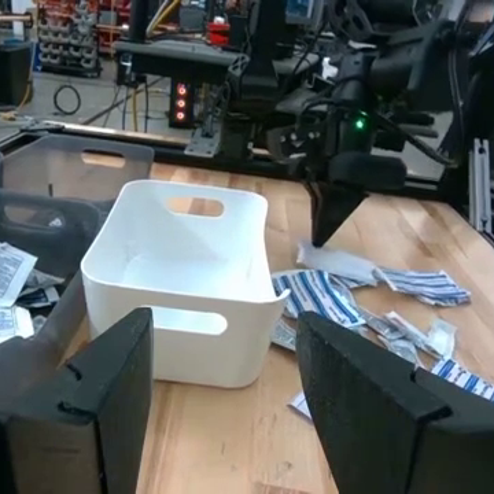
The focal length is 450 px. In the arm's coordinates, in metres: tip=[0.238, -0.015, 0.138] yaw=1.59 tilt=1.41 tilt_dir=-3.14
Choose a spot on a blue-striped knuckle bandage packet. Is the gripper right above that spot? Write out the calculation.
Blue-striped knuckle bandage packet: pixel (314, 295)
Spot straight below the gripper: below the image
Error right in the image ≈ 0.120 m
Error up in the image ≈ 0.253 m
Image right, in the arm's axes = (cos(yaw), sin(yaw)) = (cos(1.59), sin(1.59)) = (-0.019, 1.000)
Image up, in the arm's axes = (-sin(yaw), cos(yaw)) = (-1.000, -0.019)
Move = error right × image right + error up × image up = 0.120 × (-0.019, 1.000) + 0.253 × (-1.000, -0.019) = (-0.255, 0.115) m
Target = tip + move = (0.238, -0.015) + (-0.255, 0.115) = (-0.017, 0.100) m
Distance to move = √((-0.255)² + 0.115²) = 0.280 m
Lined up (within 0.02 m)? 0.280 ≥ 0.02, so no
